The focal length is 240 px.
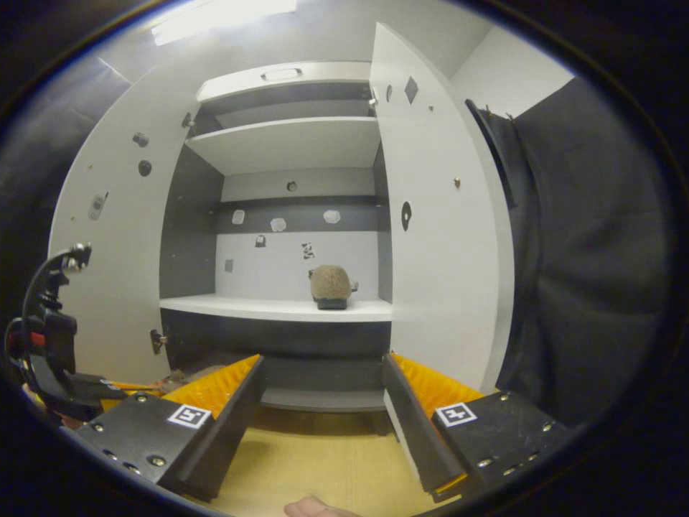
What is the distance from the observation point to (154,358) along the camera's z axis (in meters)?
0.296

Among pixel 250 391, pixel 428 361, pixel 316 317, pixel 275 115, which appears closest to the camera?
pixel 250 391

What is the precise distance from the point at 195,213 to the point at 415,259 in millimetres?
569

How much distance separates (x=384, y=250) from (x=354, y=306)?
0.178 metres

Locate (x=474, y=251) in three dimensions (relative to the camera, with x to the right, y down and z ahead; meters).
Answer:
(0.091, -0.006, 0.143)

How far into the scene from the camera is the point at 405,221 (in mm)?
297

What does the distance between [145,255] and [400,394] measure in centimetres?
47.7

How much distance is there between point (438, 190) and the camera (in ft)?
0.636

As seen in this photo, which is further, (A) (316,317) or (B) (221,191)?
(B) (221,191)

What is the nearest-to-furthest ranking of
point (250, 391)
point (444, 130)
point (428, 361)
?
point (250, 391), point (444, 130), point (428, 361)

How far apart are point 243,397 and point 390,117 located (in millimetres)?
432

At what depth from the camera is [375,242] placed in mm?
650

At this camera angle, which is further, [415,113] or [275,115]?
[275,115]

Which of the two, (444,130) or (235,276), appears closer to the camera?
(444,130)

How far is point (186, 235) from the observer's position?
48.0cm

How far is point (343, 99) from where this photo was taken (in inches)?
19.91

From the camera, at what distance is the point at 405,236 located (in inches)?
11.97

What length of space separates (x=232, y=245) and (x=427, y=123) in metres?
0.639

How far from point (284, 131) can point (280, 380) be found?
647mm

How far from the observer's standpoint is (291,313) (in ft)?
1.214

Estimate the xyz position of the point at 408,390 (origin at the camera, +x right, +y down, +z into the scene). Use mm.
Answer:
(33, 73, 93)

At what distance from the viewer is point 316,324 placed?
1.981 ft

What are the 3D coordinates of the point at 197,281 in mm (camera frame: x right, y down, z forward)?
(-404, 69, 538)
